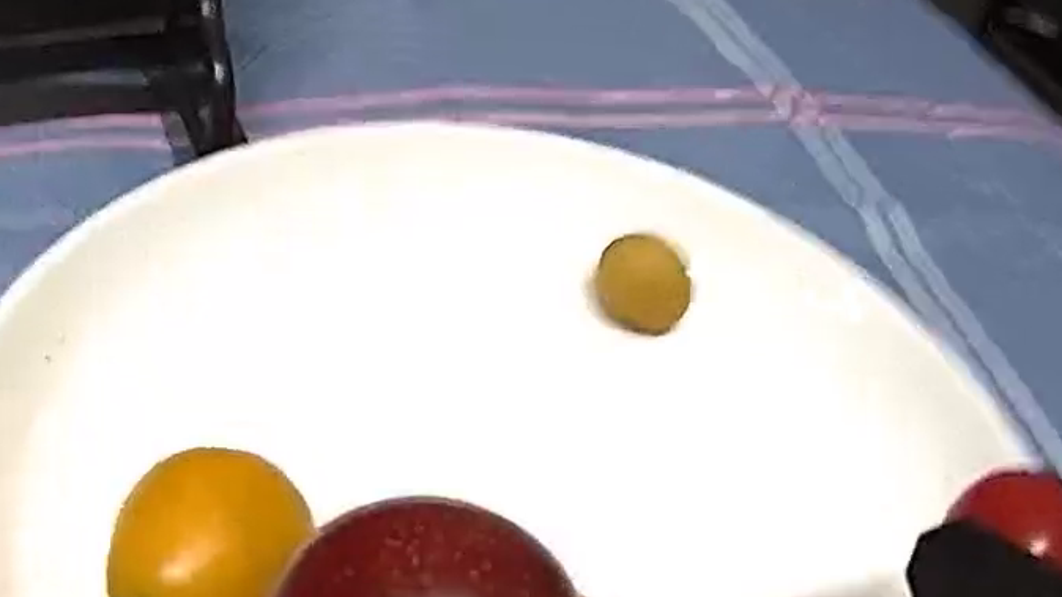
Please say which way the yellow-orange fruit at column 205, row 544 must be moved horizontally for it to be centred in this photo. Right.
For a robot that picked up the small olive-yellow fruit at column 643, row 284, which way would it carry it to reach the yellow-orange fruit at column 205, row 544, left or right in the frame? Left.
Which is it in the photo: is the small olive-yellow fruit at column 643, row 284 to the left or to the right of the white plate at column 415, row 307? Right.
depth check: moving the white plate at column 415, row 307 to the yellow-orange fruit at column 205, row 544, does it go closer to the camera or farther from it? Closer.
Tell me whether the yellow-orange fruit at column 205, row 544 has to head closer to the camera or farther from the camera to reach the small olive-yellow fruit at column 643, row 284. Farther.
